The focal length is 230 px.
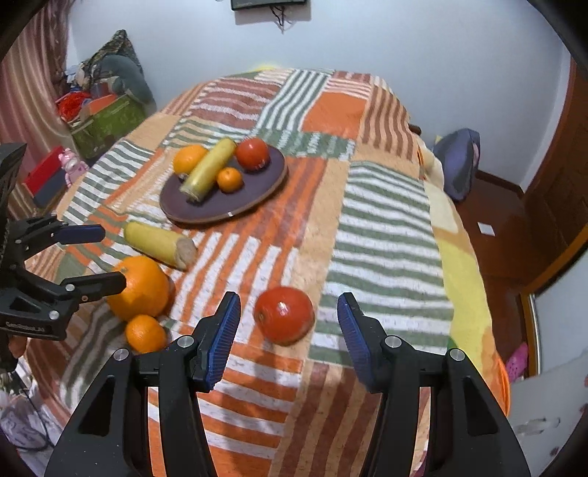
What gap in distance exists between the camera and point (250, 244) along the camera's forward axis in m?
0.230

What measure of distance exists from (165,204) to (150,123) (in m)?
0.335

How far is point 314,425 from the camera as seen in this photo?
0.447 feet

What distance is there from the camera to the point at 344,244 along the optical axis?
0.234m

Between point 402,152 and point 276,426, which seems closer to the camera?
point 276,426

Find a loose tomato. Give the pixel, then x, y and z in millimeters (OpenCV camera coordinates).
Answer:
[285,315], at (-1, 50, 153)

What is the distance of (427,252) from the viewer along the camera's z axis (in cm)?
21.9

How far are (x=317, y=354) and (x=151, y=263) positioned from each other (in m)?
0.165

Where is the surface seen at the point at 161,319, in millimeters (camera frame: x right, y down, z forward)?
(-119, 71, 181)

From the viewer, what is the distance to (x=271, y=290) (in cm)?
16.8

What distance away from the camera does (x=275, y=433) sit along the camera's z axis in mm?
129

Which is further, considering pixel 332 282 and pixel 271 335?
pixel 332 282

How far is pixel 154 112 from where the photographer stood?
126.2 cm

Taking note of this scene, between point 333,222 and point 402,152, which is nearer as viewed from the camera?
point 333,222

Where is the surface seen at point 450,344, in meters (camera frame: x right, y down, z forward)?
(0.157, 0.098, 0.162)

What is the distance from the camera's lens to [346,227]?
0.805 ft

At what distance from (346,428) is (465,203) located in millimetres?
1413

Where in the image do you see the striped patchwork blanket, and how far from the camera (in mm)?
[386,228], 244 mm

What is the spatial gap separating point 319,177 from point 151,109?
5.438 ft
